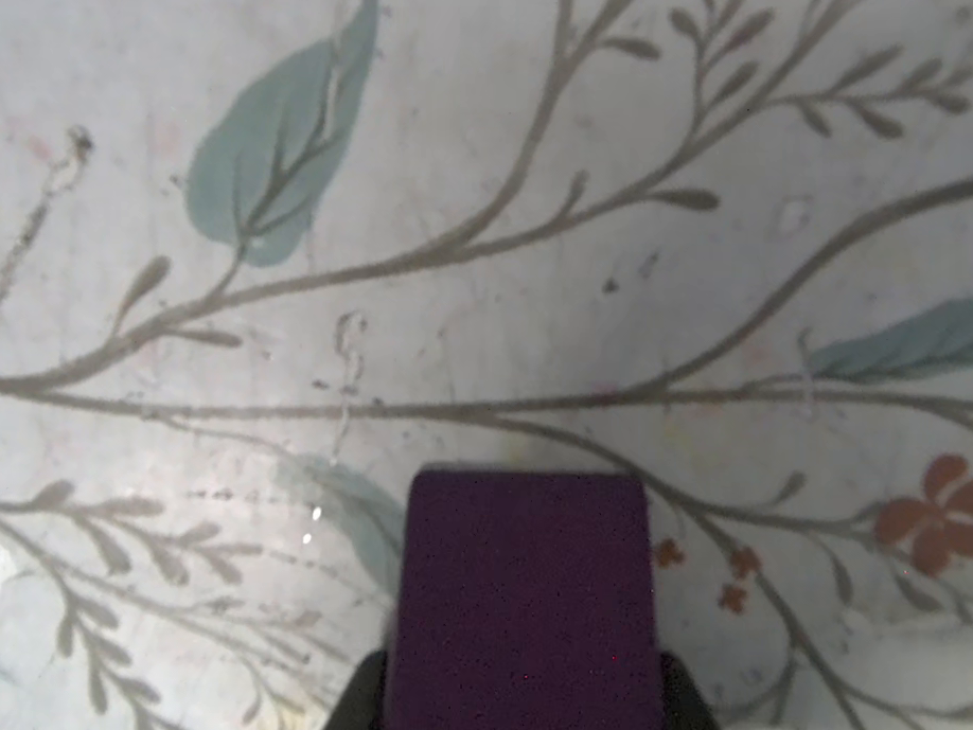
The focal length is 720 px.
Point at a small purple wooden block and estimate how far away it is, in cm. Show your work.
Location: (523, 676)
Opposite edges: (386, 697), (660, 704)
Span in the image = √((660 - 386)² + (704 - 697)²) = 274 px
True span ≈ 3.0 cm
Distance = focal length · true span / span in the image = 720 · 3.0 / 274 = 7.9 cm
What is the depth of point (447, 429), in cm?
8.7
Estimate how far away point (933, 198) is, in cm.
8.0
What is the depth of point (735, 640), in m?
0.095
